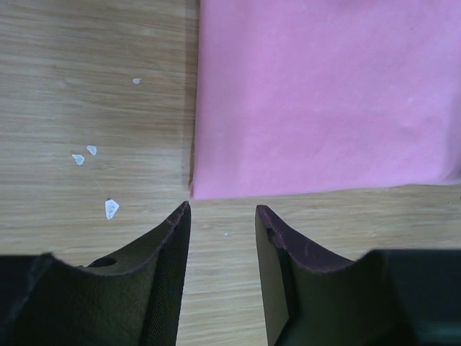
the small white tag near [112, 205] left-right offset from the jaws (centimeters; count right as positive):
-7.9
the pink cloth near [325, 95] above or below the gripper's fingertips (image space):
above
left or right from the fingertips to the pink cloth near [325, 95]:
right
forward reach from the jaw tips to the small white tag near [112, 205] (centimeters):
2.8
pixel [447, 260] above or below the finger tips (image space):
below
